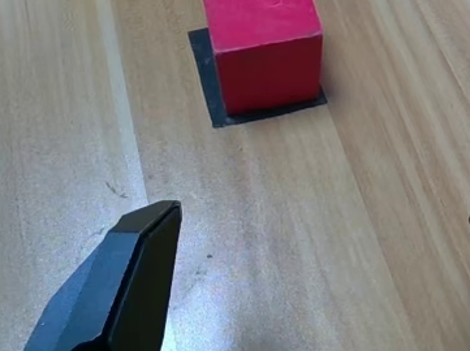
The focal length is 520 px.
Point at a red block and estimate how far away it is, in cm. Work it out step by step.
Pixel: (262, 20)
Edge pixels: (213, 45), (320, 24)
Size in the image = √((320 − 213)² + (45 − 24)²) = 109 px
Actual size ≈ 4.0 cm
Depth = focal length × actual size ÷ size in the image = 520 × 4.0 ÷ 109 = 19.1 cm
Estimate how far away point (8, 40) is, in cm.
23.8
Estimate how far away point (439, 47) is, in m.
0.231
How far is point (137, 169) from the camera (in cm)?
20.9
